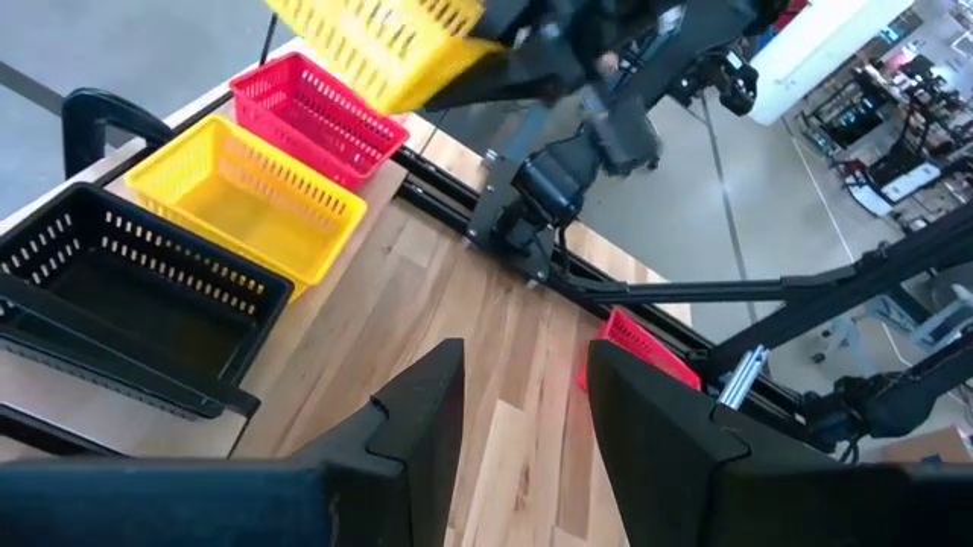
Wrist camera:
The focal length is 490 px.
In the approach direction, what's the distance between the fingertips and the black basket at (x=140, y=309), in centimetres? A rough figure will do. about 23 cm
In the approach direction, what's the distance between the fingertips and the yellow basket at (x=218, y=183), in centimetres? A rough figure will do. about 35 cm
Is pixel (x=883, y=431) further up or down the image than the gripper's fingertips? down
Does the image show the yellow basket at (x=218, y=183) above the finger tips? yes
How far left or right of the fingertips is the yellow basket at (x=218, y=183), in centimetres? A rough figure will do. 26 cm to the left
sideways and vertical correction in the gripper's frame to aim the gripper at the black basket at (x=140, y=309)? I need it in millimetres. 263 mm to the left; 86 mm down
